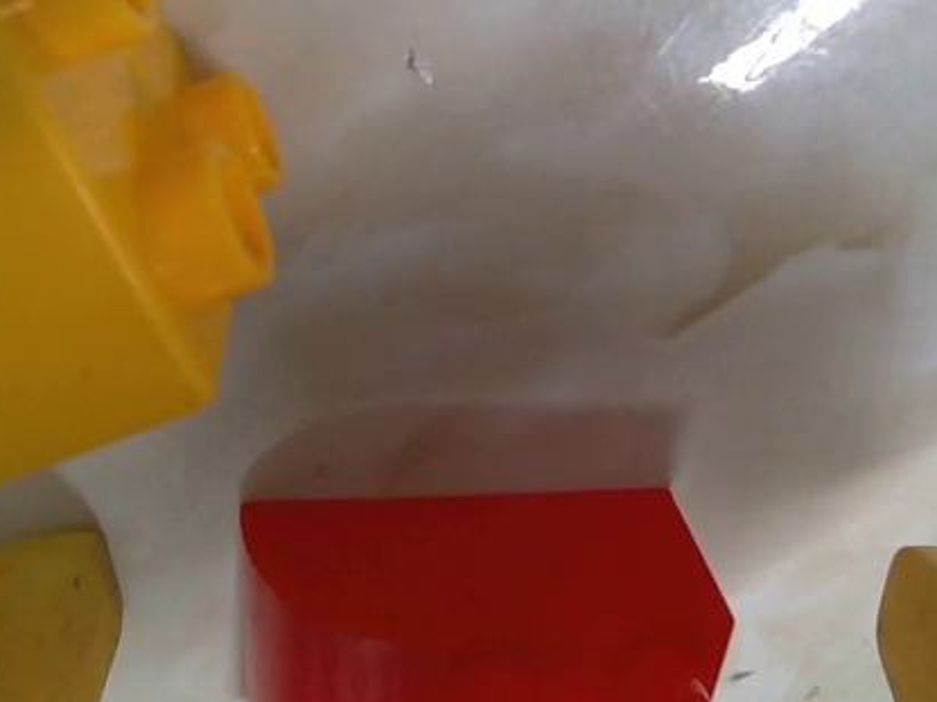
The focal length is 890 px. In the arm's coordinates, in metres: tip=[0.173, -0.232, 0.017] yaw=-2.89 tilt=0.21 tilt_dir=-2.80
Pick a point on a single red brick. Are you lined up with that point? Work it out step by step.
Single red brick: pixel (477, 615)
Where the gripper would land: (503, 584)
Error right in the image ≈ -0.005 m
Error up in the image ≈ 0.005 m, ignoring height (the point only appears below the landing spot because of the viewpoint)
Image right, in the arm's axes = (cos(yaw), sin(yaw)) = (cos(-2.89), sin(-2.89)) = (-0.969, -0.249)
Image up, in the arm's axes = (-sin(yaw), cos(yaw)) = (0.249, -0.969)
Move = error right × image right + error up × image up = -0.005 × (-0.969, -0.249) + 0.005 × (0.249, -0.969) = (0.006, -0.004) m
Target = tip + move = (0.173, -0.232) + (0.006, -0.004) = (0.179, -0.236) m
Length of the move = √(0.006² + (-0.004)²) = 0.007 m
Lined up (within 0.02 m)? 0.007 < 0.02, so yes
